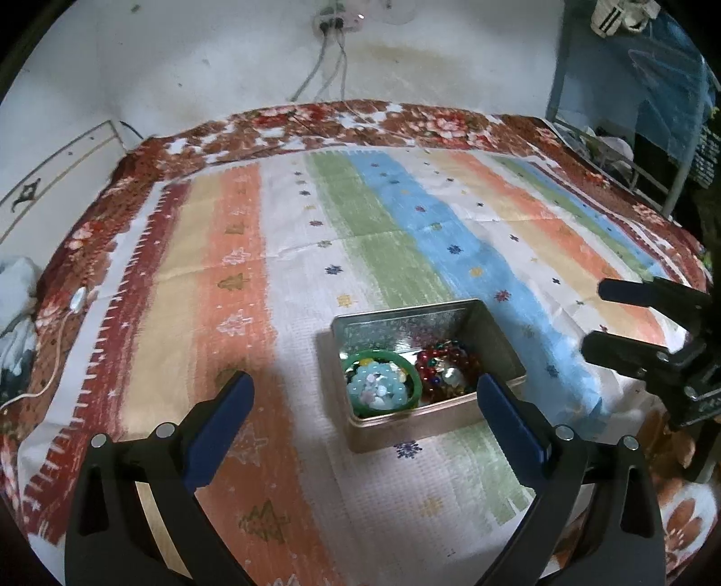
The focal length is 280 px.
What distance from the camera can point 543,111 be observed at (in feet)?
3.415

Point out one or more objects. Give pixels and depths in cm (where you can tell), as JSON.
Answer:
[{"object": "green bangle", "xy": [409, 370]}, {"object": "metal rack", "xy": [631, 171]}, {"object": "striped cloth", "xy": [405, 253], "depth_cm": 39.7}, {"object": "pale blue bead bracelet", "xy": [376, 390]}, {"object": "white cable", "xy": [56, 363]}, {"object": "rectangular metal tin", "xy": [500, 342], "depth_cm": 22.1}]

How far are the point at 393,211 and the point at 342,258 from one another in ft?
0.534

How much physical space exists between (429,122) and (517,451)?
111.3 cm

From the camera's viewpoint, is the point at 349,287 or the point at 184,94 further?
the point at 184,94

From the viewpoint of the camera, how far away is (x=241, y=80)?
746mm

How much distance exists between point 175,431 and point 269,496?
15.7cm

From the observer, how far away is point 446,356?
0.272 metres

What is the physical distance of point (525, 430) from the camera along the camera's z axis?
6.8 cm

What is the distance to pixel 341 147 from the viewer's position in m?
0.717

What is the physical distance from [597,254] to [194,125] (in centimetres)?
141.1

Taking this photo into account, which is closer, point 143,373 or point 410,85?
point 143,373

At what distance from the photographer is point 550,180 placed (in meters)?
0.758

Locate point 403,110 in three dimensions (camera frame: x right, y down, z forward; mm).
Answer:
(149, -734, 896)

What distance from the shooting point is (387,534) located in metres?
0.158

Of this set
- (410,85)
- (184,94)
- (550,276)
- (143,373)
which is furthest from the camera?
(410,85)

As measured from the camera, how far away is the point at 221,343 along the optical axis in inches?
10.44

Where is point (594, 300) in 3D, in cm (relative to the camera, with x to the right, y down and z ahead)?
(37.8, 0.4, 34.0)
